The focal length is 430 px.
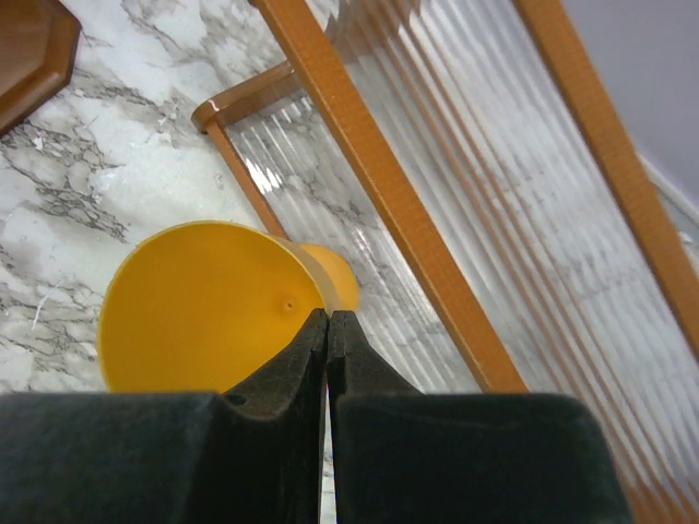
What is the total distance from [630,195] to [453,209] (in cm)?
16.1

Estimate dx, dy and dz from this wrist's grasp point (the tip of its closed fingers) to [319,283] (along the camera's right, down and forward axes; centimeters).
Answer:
(-0.4, -1.1, 0.2)

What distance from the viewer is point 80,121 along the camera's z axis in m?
0.314

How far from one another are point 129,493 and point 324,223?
1.078 ft

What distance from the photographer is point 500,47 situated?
0.375 m

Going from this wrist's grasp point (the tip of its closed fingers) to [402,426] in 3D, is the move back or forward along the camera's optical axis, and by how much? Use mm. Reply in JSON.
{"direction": "back", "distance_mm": 116}

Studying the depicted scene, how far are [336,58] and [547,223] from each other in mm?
285

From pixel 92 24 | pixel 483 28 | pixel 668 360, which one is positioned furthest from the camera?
pixel 668 360

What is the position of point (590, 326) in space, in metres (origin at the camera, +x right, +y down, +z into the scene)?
(0.230, 0.061, 0.412)

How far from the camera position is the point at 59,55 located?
0.988ft

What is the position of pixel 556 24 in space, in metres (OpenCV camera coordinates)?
(0.107, -0.126, 0.223)

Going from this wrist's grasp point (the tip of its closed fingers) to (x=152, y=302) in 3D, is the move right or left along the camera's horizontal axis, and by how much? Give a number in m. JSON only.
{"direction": "left", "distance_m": 0.069}

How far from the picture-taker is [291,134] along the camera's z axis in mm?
349

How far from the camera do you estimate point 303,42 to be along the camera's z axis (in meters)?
0.192

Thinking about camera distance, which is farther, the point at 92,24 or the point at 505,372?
the point at 92,24

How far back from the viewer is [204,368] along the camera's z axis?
18.3cm

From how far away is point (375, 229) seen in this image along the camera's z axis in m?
0.365

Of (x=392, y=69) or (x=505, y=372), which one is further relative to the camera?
(x=392, y=69)

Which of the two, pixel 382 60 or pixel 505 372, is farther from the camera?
pixel 382 60

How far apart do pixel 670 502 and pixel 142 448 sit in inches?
22.44

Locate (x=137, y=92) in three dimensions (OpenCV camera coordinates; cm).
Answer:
(-16.3, -13.1, 32.4)

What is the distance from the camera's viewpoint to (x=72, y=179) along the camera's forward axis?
12.29 inches

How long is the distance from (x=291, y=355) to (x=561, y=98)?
0.707ft

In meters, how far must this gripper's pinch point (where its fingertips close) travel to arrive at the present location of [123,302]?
0.074

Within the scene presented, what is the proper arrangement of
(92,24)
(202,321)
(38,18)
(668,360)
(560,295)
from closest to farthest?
(202,321), (38,18), (92,24), (560,295), (668,360)

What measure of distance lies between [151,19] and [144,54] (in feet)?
0.092

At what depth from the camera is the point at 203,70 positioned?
1.100ft
